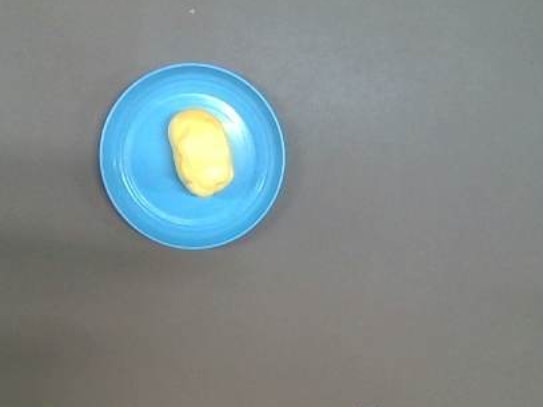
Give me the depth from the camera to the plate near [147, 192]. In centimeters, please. It's about 56.8 centimeters away.
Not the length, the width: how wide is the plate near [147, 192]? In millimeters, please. About 195 millimeters.
